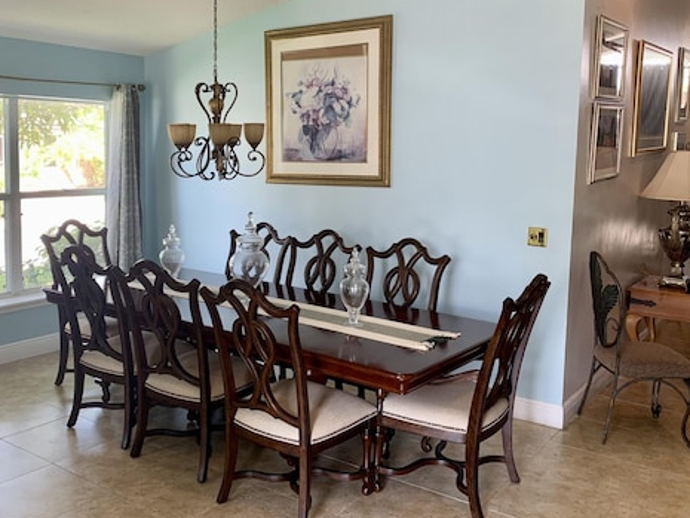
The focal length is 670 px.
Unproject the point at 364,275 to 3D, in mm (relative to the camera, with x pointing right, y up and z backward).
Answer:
(87, -74, -3139)

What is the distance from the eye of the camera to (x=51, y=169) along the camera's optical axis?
499 cm

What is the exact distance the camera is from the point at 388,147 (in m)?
4.19

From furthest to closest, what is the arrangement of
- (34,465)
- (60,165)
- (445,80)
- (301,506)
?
(60,165) → (445,80) → (34,465) → (301,506)

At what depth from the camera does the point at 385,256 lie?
12.9 ft

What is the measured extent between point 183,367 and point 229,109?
6.59 ft

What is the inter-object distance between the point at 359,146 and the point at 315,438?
7.12 feet

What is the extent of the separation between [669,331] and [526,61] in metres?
3.23

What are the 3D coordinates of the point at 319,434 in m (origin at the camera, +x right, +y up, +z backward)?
(-0.10, -0.70, -2.71)

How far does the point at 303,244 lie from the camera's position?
13.9ft

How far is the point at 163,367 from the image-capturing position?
125 inches

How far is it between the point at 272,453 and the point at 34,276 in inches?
104

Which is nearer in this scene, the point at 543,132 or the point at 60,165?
the point at 543,132

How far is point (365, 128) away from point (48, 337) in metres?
2.85

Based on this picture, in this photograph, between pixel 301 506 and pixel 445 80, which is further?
pixel 445 80

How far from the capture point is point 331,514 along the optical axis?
2.87 metres

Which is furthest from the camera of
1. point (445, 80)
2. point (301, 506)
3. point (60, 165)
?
point (60, 165)

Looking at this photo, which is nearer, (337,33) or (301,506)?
(301,506)

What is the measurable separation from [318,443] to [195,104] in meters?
3.30

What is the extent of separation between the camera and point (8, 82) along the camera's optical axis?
4497 millimetres

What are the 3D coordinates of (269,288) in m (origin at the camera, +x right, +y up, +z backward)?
(-0.45, -0.18, -4.00)

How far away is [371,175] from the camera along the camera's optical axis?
4290 mm

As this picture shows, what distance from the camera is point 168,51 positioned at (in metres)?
5.26
